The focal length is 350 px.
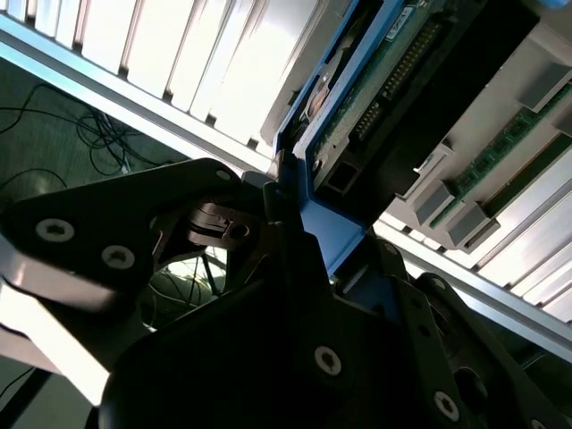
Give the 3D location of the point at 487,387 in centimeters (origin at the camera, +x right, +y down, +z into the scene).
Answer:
(5.2, 4.5, 9.0)

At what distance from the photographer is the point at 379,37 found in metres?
0.129

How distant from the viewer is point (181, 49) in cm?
27.2

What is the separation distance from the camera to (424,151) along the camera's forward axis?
10.7 cm

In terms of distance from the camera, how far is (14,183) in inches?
55.64

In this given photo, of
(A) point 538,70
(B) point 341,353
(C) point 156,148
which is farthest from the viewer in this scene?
(C) point 156,148

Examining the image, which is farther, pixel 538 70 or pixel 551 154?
pixel 551 154

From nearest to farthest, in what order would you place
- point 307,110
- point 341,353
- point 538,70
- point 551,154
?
1. point 341,353
2. point 307,110
3. point 538,70
4. point 551,154

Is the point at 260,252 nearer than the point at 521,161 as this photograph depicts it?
Yes

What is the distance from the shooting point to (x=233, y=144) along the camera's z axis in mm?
305

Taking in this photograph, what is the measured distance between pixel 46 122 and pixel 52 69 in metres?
1.210

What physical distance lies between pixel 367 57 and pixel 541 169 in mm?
207

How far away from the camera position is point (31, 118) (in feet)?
4.172

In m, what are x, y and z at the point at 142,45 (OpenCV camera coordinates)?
(-0.111, -0.131, 0.274)

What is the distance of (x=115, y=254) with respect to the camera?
0.228 ft

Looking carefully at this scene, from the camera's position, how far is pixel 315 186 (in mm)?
123

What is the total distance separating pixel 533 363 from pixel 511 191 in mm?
1483

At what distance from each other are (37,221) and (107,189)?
0.060ft

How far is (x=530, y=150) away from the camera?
262mm

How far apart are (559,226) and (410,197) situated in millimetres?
137

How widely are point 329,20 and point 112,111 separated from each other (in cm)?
19.6

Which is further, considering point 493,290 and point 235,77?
point 493,290

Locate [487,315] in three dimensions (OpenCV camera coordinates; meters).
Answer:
(0.209, 0.106, 0.361)
